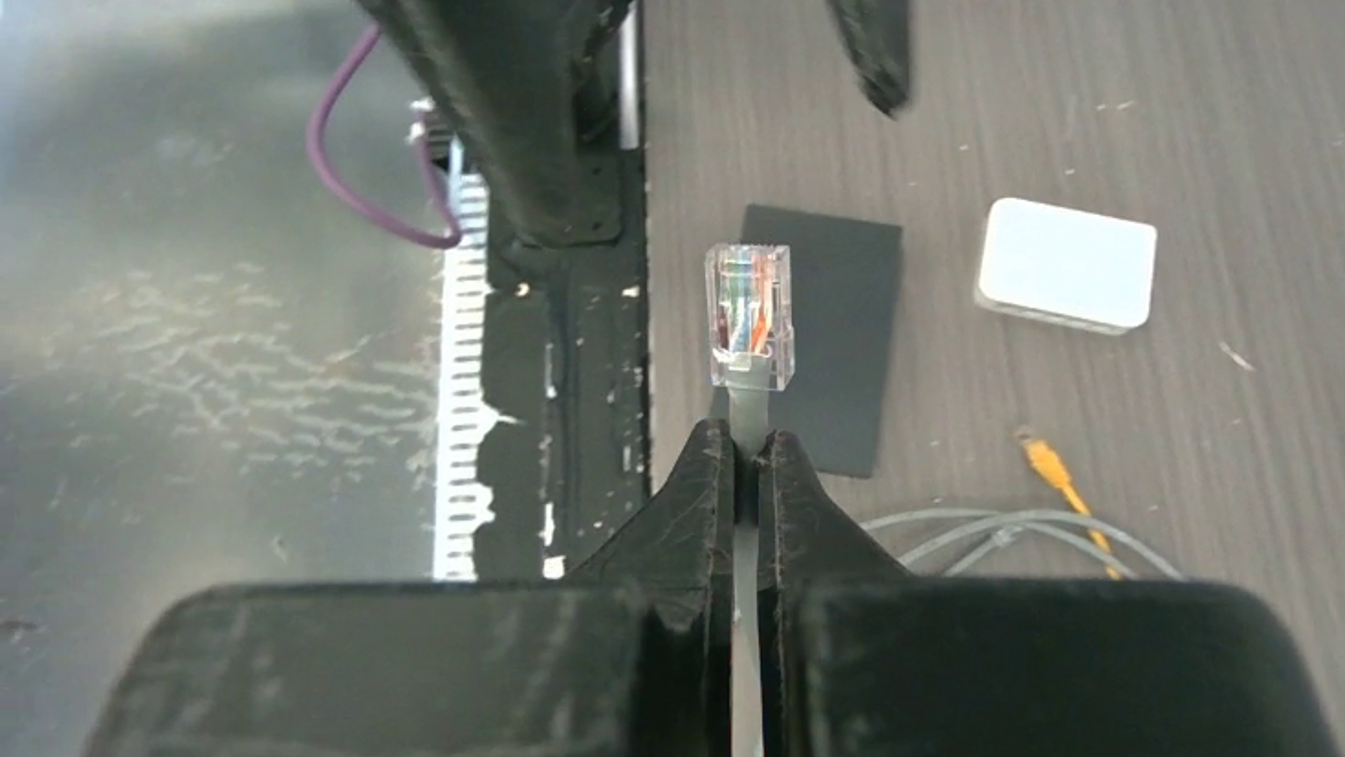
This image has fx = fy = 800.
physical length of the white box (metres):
0.11
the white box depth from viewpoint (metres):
0.49
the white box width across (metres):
0.07
